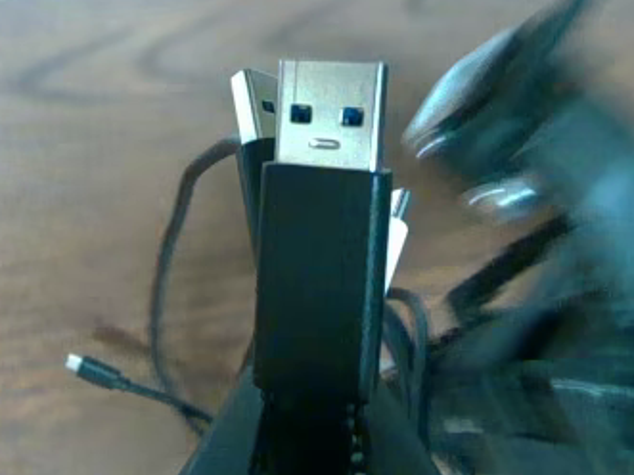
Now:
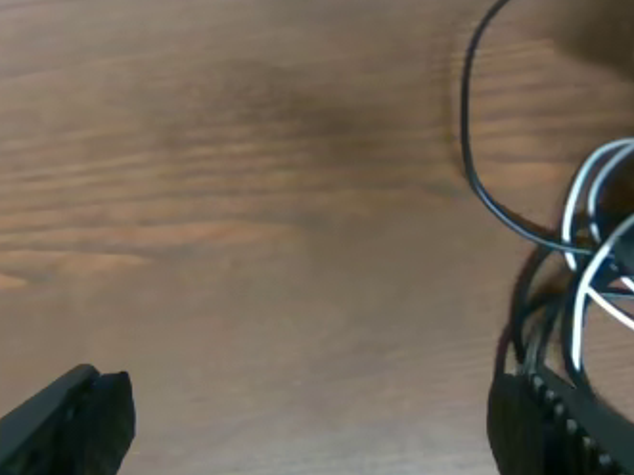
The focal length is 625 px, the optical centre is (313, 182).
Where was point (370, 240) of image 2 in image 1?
[78, 444]
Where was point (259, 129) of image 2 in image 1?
out of view
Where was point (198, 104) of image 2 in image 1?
out of view
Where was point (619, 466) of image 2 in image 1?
on the gripper
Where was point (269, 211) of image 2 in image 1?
out of view
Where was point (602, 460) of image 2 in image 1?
on the gripper
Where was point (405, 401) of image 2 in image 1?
out of view
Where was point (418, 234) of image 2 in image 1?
[129, 431]
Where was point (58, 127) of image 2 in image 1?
out of view
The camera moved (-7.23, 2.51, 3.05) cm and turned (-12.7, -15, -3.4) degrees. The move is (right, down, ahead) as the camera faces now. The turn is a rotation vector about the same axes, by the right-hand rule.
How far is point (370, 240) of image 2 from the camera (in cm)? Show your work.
Match in image 1: (78, 444)
Lens distortion: small
Corrected for the turn = (78, 444) rotated by (12.7, 15, 3.4) degrees = (251, 274)
Disparity in x = 251 − 370 = -119 px
Pixels from centre = 251 − 313 = -62 px
Depth = (focal length × move right − pixels from centre × move ahead) / disparity = (625 × (-7.23) − (-62) × 3.05) / (-119) = (-4518.75 − (-189.1)) / (-119) = -4329.65 / (-119) = 36.4 cm
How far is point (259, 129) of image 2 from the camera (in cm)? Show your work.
Match in image 1: out of view, so can't triangulate
Estimated depth ≈ 38.8 cm
